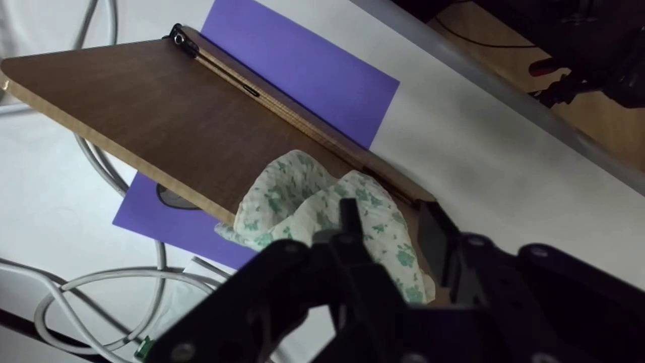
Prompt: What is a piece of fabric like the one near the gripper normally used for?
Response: It is normally used for wiping or drying things.

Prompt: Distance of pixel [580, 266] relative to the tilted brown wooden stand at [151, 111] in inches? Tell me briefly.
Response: Roughly 11.1 inches.

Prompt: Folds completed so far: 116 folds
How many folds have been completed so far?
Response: So far, 116 folds have been completed.

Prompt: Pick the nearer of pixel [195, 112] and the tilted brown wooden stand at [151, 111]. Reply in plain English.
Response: The tilted brown wooden stand at [151, 111], by the look of it.

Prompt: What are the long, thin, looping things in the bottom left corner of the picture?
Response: They are pale cables.

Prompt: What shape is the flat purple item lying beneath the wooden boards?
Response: It looks rectangular.

